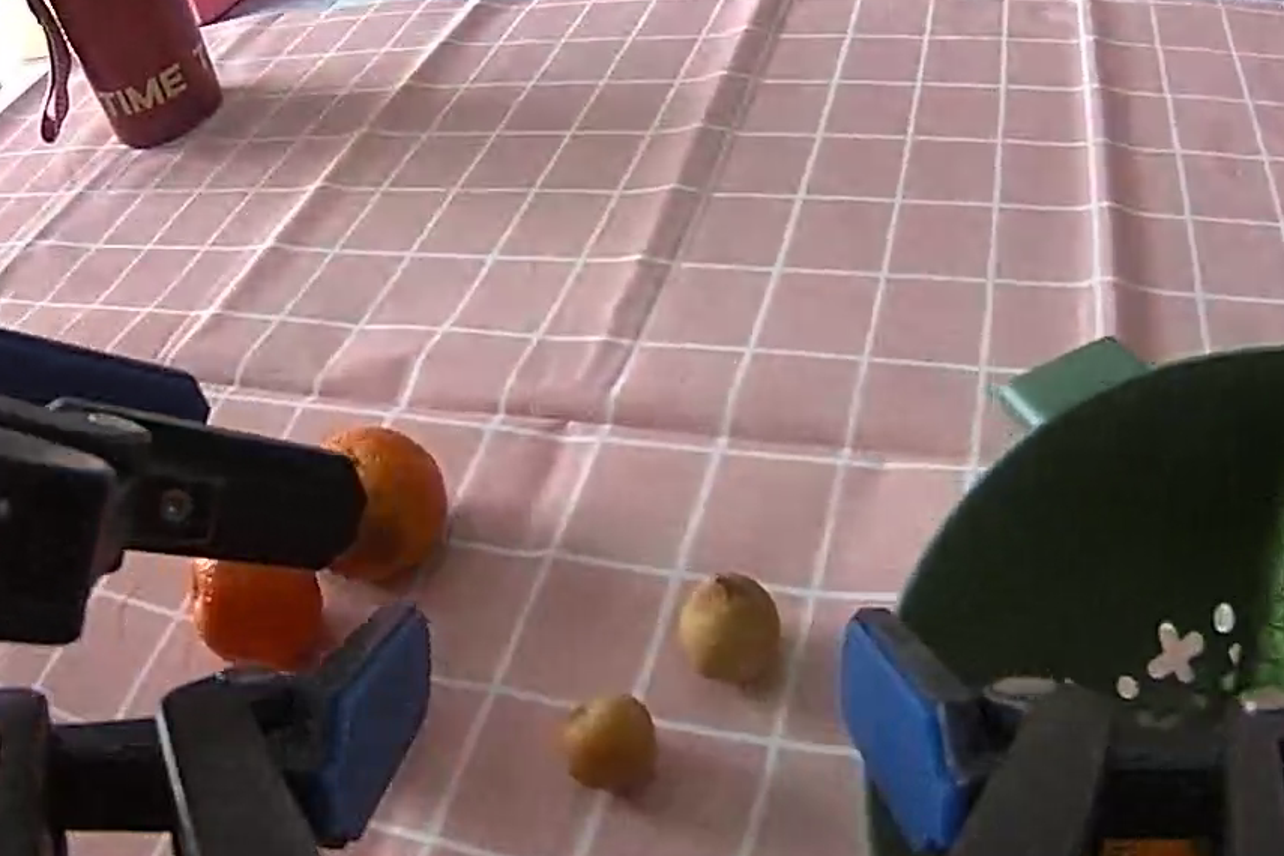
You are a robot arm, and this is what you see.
If the camera swivels sideways, in which direction, right or left, does the green bowl at (1127,518) get centred before it is lost? Format: JSON -> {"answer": "right"}
Suppose the green bowl at (1127,518) gets flicked horizontally so it leaves the picture as soon as possible. Does it go right or left? Format: JSON -> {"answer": "right"}
